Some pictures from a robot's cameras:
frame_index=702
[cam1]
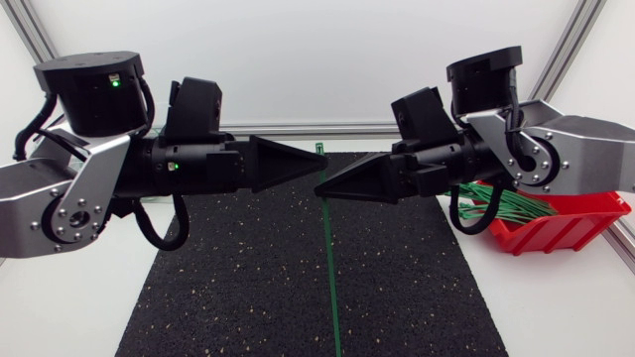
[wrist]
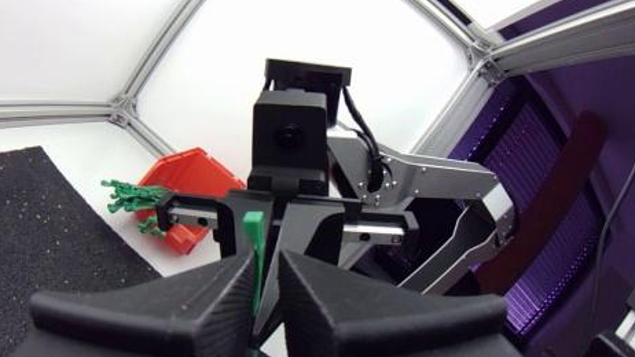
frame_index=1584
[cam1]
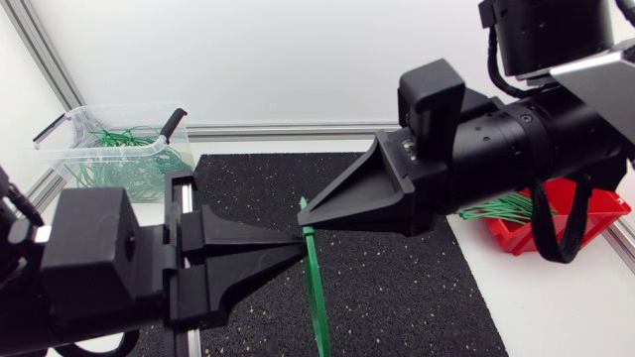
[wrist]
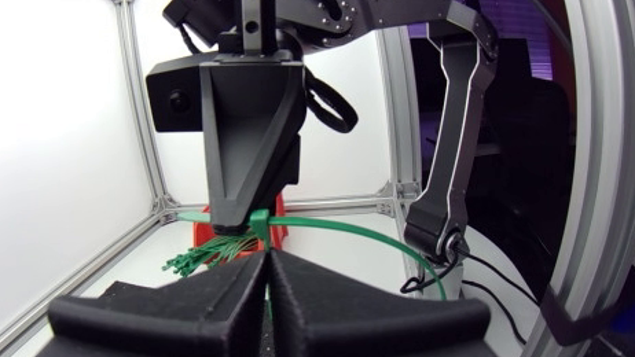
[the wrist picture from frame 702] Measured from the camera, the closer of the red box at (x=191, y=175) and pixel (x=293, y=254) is pixel (x=293, y=254).
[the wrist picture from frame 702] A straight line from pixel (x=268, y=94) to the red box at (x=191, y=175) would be 54 cm long.
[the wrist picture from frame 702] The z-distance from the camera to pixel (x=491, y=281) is 201 cm.
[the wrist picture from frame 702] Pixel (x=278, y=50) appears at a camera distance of 73 cm.
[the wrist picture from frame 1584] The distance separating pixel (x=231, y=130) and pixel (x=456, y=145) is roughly 34 cm.
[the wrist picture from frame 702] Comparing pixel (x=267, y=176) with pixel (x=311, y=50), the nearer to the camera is pixel (x=267, y=176).
